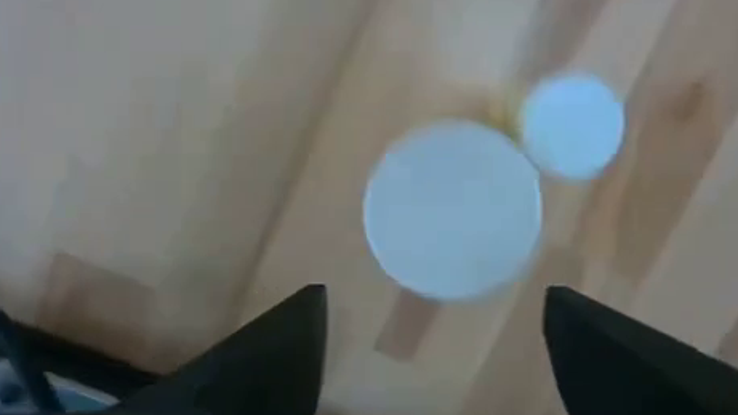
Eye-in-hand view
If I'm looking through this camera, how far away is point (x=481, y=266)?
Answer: approx. 13 centimeters
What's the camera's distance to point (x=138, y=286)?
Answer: approx. 20 centimeters
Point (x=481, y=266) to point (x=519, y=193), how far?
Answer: approx. 2 centimeters
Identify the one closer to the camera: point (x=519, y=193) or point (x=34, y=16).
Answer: point (x=519, y=193)
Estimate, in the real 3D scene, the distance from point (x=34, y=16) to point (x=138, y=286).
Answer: approx. 10 centimeters
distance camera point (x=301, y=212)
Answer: approx. 19 centimeters
